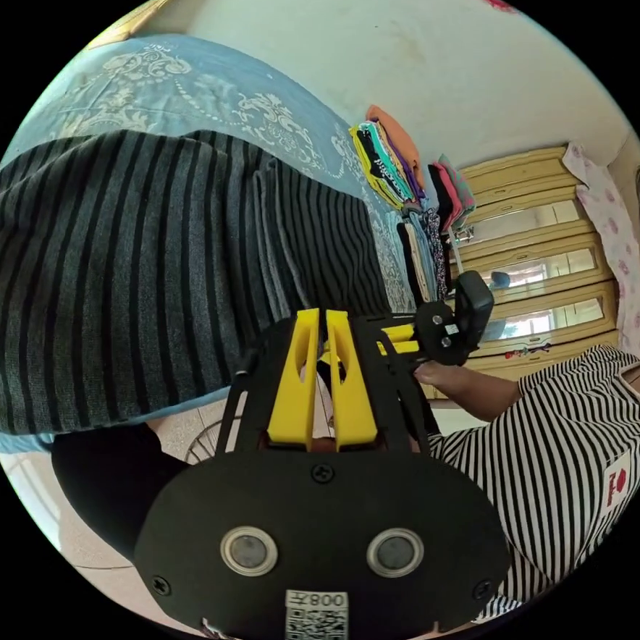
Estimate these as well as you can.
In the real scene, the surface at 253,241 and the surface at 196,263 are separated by 0.105m, point to point.
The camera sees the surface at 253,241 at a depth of 0.305m.
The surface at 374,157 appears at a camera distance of 0.827m.
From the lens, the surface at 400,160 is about 0.774m away.
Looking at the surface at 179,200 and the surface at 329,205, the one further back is the surface at 329,205.
